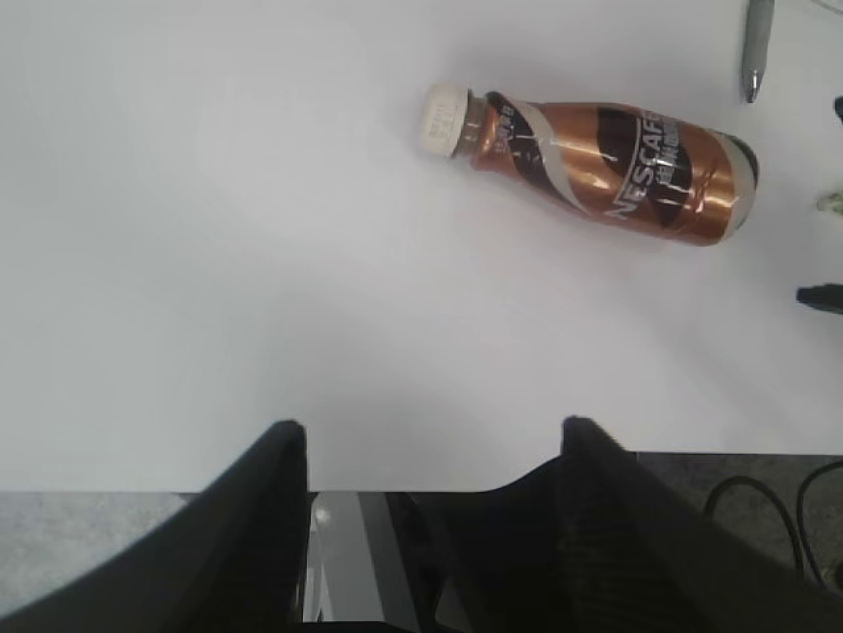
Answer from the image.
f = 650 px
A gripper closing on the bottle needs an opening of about 5 centimeters.
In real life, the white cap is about 3 centimeters long.
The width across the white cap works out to 2 centimeters.
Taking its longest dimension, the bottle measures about 16 centimeters.
